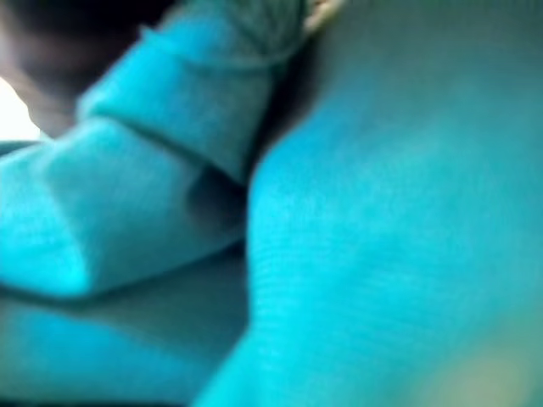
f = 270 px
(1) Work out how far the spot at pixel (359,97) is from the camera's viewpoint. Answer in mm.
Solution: Roughly 67 mm.
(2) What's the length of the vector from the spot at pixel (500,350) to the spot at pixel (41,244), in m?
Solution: Roughly 0.110 m.
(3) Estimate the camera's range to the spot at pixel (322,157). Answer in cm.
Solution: Roughly 7.1 cm.
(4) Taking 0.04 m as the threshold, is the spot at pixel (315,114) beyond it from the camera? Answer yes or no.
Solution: Yes.
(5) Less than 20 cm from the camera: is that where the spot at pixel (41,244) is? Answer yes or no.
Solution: Yes.
